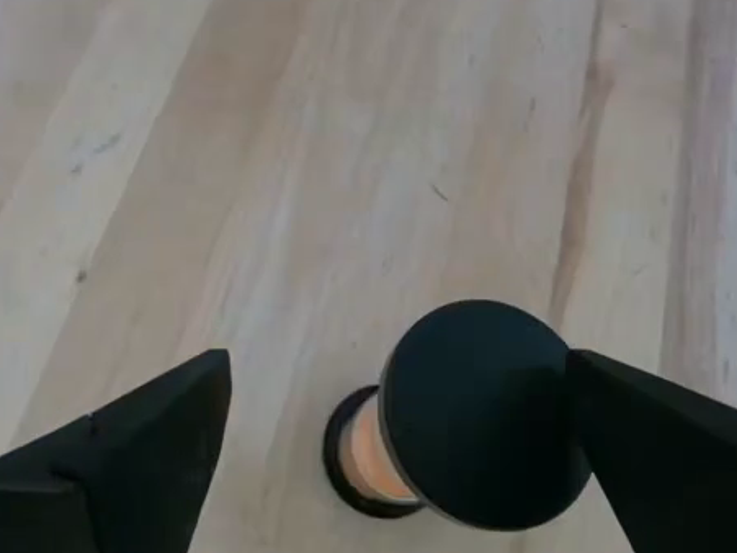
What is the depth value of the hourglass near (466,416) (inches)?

4.0

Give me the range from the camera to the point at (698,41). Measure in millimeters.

249

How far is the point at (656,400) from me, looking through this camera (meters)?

0.083

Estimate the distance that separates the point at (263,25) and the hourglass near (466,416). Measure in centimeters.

20.6

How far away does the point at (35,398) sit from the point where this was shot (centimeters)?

19.1

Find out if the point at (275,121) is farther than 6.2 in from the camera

Yes.

